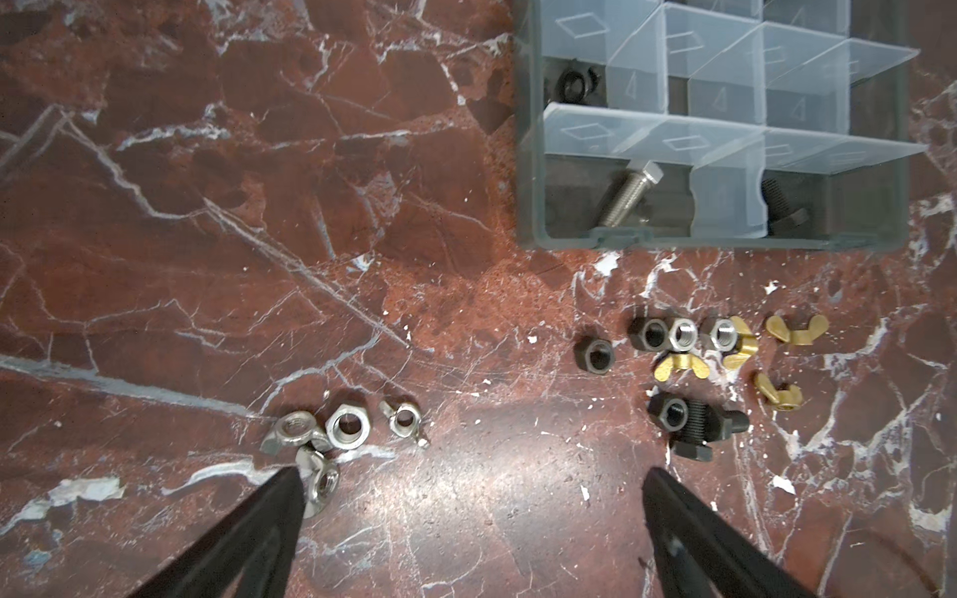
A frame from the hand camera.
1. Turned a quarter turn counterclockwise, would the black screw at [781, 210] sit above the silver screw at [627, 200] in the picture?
yes
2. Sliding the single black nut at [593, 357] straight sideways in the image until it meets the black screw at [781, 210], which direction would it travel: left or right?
right
